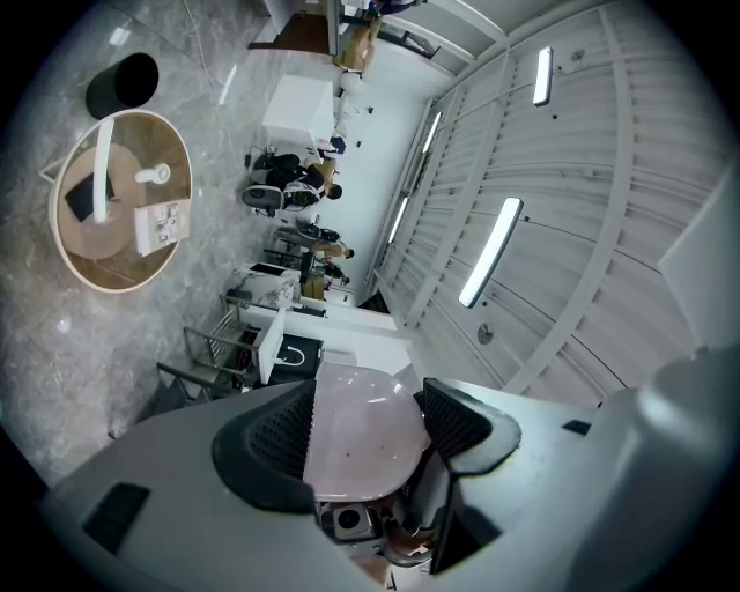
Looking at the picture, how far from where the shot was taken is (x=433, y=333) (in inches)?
103.85

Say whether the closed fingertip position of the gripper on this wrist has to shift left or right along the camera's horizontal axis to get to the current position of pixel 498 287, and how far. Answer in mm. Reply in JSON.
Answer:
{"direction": "right", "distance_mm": 1407}

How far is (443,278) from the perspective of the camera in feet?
8.815

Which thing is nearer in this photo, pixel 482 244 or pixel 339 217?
pixel 482 244

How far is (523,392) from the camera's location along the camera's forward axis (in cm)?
111.5

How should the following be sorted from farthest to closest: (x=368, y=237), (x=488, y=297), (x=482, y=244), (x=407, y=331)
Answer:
1. (x=368, y=237)
2. (x=407, y=331)
3. (x=482, y=244)
4. (x=488, y=297)

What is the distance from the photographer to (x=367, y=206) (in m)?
4.875

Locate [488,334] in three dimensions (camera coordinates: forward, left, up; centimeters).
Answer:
(131.1, -100.8, -33.1)

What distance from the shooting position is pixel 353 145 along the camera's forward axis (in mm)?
4055

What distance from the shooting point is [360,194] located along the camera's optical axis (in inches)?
185.05

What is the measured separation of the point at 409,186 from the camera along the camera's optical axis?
14.056 feet

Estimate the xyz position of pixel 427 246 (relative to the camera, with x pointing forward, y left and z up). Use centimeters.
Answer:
(337.5, -114.8, 100.3)

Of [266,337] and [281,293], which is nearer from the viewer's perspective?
[266,337]

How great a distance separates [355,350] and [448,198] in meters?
3.695

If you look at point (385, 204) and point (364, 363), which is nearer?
point (364, 363)

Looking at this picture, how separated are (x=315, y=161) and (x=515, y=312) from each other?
12.120 feet

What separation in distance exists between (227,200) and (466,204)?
9.986ft

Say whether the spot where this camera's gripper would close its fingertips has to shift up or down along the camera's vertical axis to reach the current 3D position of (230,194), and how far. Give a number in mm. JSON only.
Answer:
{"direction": "up", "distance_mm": 1090}

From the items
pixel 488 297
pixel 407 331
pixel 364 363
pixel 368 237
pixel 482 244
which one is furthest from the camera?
pixel 368 237

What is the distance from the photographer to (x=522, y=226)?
1.458 meters

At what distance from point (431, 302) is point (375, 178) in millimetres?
4059

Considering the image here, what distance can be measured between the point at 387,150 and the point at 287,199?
4.278m

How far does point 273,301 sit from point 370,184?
4364 mm

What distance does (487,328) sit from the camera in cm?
133.7

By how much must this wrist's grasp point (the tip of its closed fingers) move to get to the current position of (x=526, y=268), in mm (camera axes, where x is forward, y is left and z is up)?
(1268, -1534, 324)

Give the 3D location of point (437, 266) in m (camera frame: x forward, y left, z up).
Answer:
(2.675, -1.074, 0.477)

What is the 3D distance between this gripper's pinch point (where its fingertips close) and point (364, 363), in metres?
4.165
